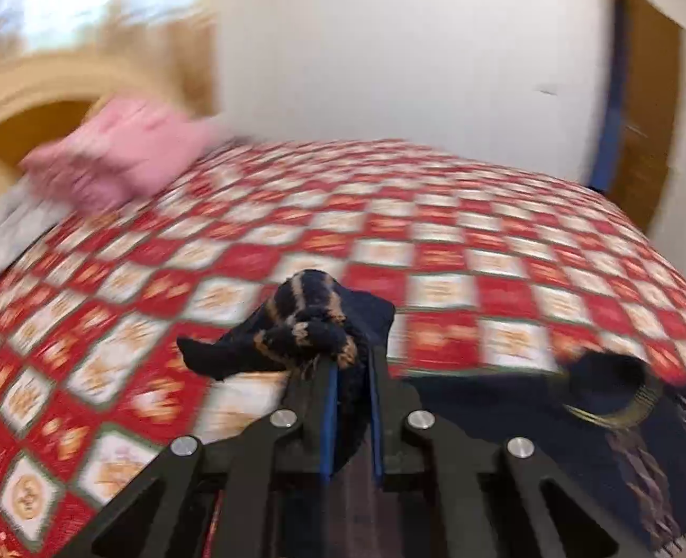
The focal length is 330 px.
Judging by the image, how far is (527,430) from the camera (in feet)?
0.80

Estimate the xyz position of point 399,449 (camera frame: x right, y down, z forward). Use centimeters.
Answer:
(1.4, 4.2, 7.1)

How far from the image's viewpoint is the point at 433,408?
273 mm

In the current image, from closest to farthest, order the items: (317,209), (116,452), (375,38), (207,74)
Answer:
1. (116,452)
2. (317,209)
3. (207,74)
4. (375,38)

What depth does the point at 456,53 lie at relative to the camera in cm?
151.2

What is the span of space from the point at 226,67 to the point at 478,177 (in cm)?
163.1

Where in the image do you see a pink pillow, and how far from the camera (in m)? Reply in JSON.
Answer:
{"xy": [125, 152], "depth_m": 0.659}

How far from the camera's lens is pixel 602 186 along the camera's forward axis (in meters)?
1.65

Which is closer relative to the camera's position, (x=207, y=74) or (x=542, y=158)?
(x=207, y=74)

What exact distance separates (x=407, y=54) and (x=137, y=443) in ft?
6.77

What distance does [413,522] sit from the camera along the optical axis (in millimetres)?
187

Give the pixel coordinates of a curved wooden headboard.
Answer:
[3, 94]

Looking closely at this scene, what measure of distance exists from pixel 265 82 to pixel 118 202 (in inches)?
57.21

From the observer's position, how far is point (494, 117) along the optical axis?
1686 millimetres

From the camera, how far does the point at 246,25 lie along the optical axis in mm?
1508

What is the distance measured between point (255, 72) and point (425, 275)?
186.4 centimetres

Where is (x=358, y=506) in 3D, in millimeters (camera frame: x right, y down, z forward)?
(10, 173, 202)

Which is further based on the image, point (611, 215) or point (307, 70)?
point (307, 70)

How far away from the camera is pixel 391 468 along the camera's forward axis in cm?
6.6
